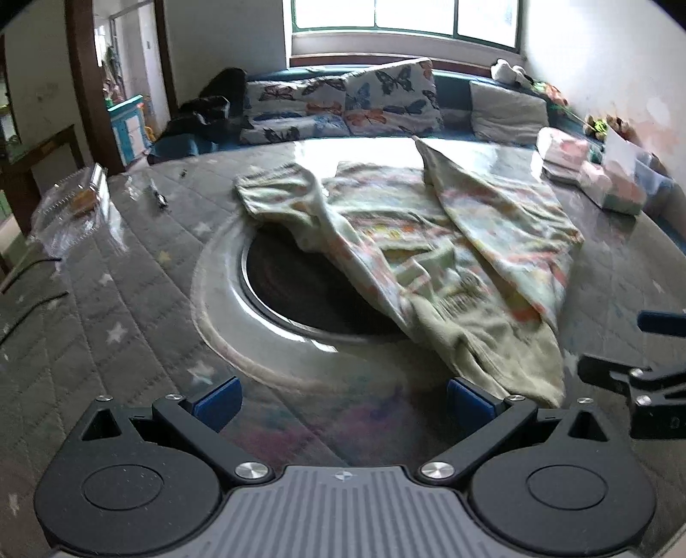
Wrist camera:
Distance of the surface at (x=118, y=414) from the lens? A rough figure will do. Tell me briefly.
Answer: The camera is 7 centimetres from the surface at (x=118, y=414).
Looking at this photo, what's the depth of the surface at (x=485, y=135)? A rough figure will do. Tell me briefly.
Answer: Around 163 centimetres.
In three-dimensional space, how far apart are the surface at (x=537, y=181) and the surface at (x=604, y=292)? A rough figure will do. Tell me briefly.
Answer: About 27 centimetres.
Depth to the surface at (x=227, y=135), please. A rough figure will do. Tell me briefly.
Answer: It's about 146 centimetres away.
